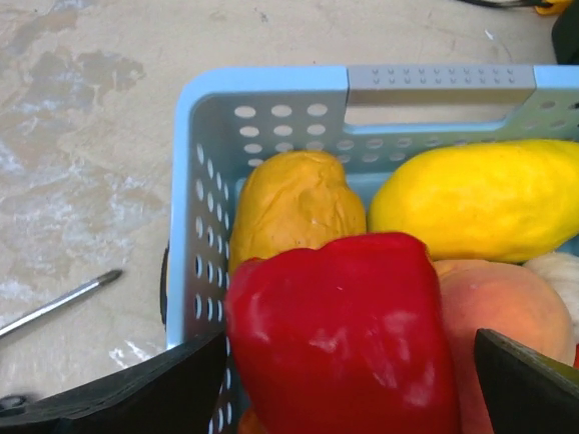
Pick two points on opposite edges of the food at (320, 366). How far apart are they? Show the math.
Physical size ≈ 5.7 cm
Opposite edges: (242, 381), (447, 343)
Size in pixels = √((447 - 242)² + (381 - 343)²) = 208 px
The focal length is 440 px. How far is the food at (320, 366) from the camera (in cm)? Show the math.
Distance from the camera = focal length · physical size / size in pixels = 440 · 5.7 / 208 = 12.1 cm
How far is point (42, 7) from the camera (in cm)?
25.3
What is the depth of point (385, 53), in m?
0.272
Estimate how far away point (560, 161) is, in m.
0.201
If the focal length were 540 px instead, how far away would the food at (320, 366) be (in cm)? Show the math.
Distance from the camera = focal length · physical size / size in pixels = 540 · 5.7 / 208 = 14.8 cm
